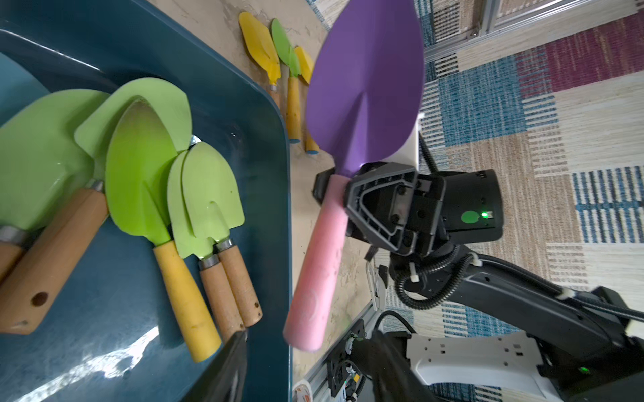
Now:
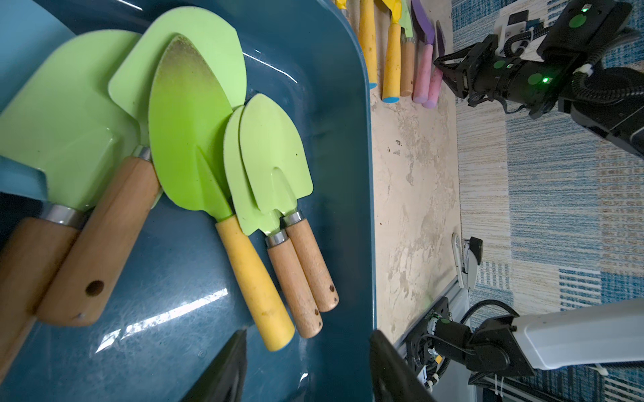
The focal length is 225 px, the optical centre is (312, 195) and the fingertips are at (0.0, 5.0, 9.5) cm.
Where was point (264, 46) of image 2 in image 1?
[209, 108]
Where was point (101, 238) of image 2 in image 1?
[51, 254]
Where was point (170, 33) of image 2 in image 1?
[133, 95]
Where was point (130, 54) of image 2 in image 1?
[97, 109]
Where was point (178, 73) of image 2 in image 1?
[136, 125]
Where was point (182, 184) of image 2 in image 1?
[127, 212]
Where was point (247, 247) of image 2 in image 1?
[181, 268]
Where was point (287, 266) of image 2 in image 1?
[217, 285]
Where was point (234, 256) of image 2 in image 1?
[168, 275]
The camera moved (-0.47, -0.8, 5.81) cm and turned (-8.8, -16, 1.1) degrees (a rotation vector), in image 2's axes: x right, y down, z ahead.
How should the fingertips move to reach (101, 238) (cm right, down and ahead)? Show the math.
Match in image 1: (51, 254)
Lens distortion: small
With the camera's turn undone = (51, 254) rotated by (8.8, 16, -1.1) degrees = (169, 213)
Disparity in x = 169 - 101 = 68 px
Pixels from centre = 169 - 312 = -143 px
Depth = (focal length × move right - pixels from centre × move ahead) / disparity = (225 × (-0.47) - (-143) × 5.81) / 68 = (-105.75 - (-830.83)) / 68 = 725.08 / 68 = 10.7 cm
Right of the camera = (x - centre x) × depth / focal length = (101 - 312) × 10.7 / 225 = -10.0 cm
Down from the camera = (y - centre y) × depth / focal length = (238 - 195) × 10.7 / 225 = 2.0 cm
Offset = (right, down, depth) - fingertips = (-10.0, 2.0, 10.7) - (0.0, 5.0, 9.5) = (-10.0, -3.0, 1.2) cm
Between the fingers? no
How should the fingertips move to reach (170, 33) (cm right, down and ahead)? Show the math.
Match in image 1: (133, 95)
Lens distortion: small
With the camera's turn undone = (133, 95) rotated by (8.8, 16, -1.1) degrees = (208, 74)
Disparity in y = 74 - 33 = 41 px
Pixels from centre = 74 - 195 = -121 px
Depth = (focal length × move down - pixels from centre × move ahead) / disparity = (225 × (-0.8) - (-121) × 5.81) / 41 = (-180 - (-703.01)) / 41 = 523.01 / 41 = 12.8 cm
Right of the camera ≈ -8.1 cm
Down from the camera ≈ -8.7 cm
Offset = (right, down, depth) - fingertips = (-8.1, -8.7, 12.8) - (0.0, 5.0, 9.5) = (-8.1, -13.7, 3.3) cm
Between the fingers? no
